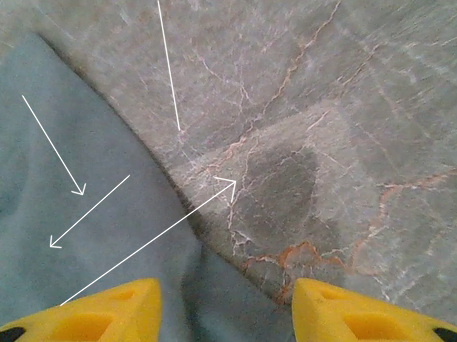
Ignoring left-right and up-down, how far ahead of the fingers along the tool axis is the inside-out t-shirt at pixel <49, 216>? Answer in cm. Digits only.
6.1

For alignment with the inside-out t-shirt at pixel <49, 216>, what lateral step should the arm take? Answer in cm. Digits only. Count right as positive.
-8.5

